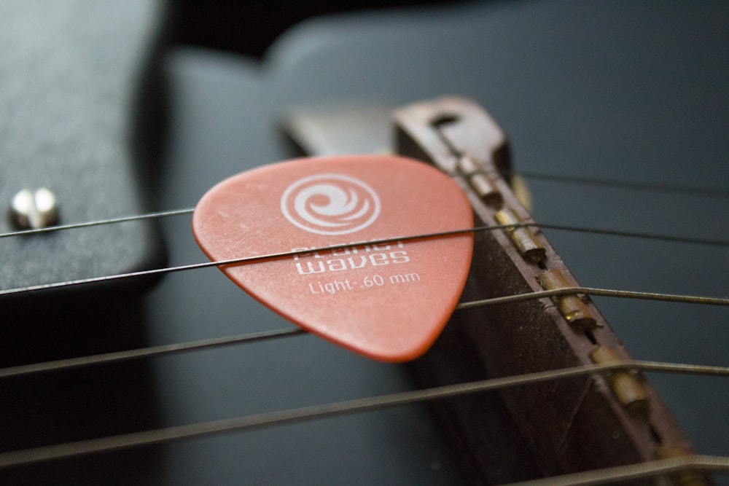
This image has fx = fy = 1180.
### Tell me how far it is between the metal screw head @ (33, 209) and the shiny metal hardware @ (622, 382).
61 millimetres

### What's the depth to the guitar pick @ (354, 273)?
111 millimetres

